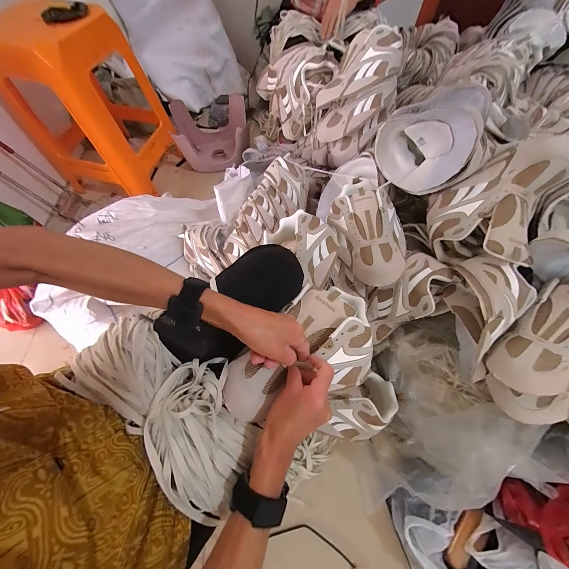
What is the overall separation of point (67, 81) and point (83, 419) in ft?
2.786

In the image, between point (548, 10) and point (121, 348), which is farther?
point (548, 10)

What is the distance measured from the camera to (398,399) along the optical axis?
55.4 cm

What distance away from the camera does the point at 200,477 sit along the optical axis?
27.1cm

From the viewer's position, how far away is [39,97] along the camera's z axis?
0.754 meters

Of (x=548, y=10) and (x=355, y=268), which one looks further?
(x=548, y=10)

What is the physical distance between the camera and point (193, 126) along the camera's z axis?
3.150 ft

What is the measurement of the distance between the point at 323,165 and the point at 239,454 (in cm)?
86.4

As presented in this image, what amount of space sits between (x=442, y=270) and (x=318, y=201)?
38.7 centimetres

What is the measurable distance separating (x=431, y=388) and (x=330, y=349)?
0.401 m

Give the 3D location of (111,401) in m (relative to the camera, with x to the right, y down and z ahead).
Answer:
(-0.214, 0.146, 0.297)

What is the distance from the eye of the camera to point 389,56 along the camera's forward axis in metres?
0.540

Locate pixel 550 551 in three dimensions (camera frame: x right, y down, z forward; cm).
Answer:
(41.8, 41.9, 37.6)

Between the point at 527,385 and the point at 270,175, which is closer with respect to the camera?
the point at 527,385

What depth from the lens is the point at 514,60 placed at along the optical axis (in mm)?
752

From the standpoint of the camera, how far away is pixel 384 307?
53.1 cm

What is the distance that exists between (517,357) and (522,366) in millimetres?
15

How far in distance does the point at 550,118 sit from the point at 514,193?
70.7 centimetres

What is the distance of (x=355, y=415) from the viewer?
21.06 inches

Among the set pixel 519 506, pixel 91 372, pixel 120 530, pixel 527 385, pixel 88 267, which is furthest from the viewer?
pixel 519 506

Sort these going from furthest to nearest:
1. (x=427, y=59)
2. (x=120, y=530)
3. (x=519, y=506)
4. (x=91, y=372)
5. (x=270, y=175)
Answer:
(x=427, y=59) > (x=270, y=175) > (x=519, y=506) > (x=91, y=372) > (x=120, y=530)

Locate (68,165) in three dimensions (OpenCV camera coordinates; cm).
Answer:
(-72.1, -39.6, 79.7)

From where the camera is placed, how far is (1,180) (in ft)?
2.282
